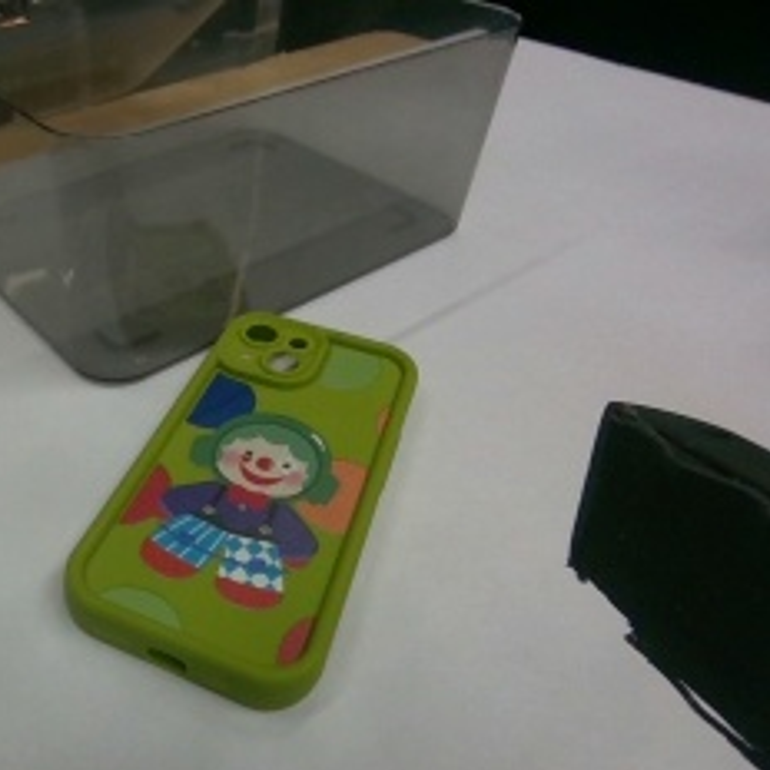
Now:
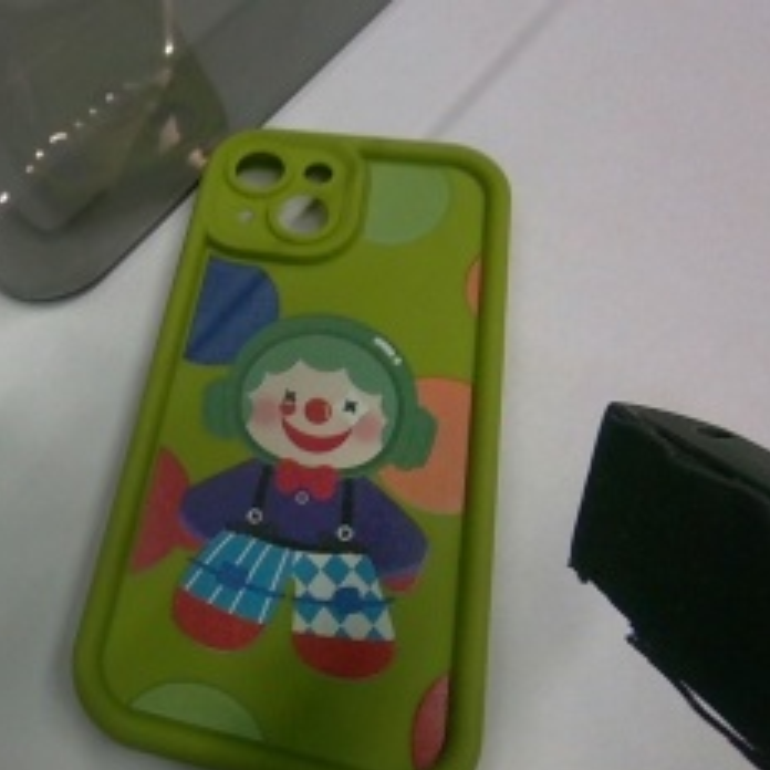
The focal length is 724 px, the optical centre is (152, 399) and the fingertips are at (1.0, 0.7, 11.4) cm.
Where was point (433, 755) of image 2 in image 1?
[292, 657]
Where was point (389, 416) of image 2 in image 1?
[310, 475]
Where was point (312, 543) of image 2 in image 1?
[242, 531]
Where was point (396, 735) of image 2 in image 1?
[270, 642]
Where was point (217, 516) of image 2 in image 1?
[184, 505]
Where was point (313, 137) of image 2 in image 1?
[299, 324]
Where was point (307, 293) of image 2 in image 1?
[274, 403]
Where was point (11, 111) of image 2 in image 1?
[119, 276]
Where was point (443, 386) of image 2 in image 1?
[349, 467]
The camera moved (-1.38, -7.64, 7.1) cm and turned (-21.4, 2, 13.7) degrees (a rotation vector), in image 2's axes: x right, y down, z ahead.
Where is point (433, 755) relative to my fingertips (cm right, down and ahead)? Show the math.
Match in image 1: (292, 657)
Lens distortion: small
With the camera's turn undone = (292, 657) rotated by (21.4, -2, -13.7) degrees = (282, 343)
Shift in y = 343 - 755 = -412 px
Pixels from centre = 343 - 399 = -56 px
Depth = (focal length * move down - pixels from centre * move ahead) / shift = (724 * (-7.64) - (-56) * 7.1) / (-412) = (-5531.36 - (-397.6)) / (-412) = -5133.76 / (-412) = 12.5 cm
Right of the camera = (x - centre x) * depth / focal length = (433 - 152) * 12.5 / 724 = 4.9 cm
Down from the camera = (y - centre y) * depth / focal length = (755 - 399) * 12.5 / 724 = 6.1 cm
From the fingertips = (right, down, depth) - fingertips = (4.9, 6.1, 12.5) - (1.0, 0.7, 11.4) = (3.9, 5.4, 1.1) cm
If I closed now, would that point be between the fingertips? no
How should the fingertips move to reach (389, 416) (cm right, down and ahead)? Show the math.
Match in image 1: (310, 475)
Lens distortion: small
With the camera's turn undone = (310, 475) rotated by (21.4, -2, -13.7) degrees = (270, 164)
Shift in y = 164 - 416 = -252 px
Pixels from centre = 164 - 399 = -235 px
Depth = (focal length * move down - pixels from centre * move ahead) / shift = (724 * (-7.64) - (-235) * 7.1) / (-252) = (-5531.36 - (-1668.5)) / (-252) = -3862.86 / (-252) = 15.3 cm
Right of the camera = (x - centre x) * depth / focal length = (389 - 152) * 15.3 / 724 = 5.0 cm
Down from the camera = (y - centre y) * depth / focal length = (416 - 399) * 15.3 / 724 = 0.4 cm
From the fingertips = (right, down, depth) - fingertips = (5.0, 0.4, 15.3) - (1.0, 0.7, 11.4) = (4.0, -0.3, 3.9) cm
If I closed now, would that point be between the fingertips? no
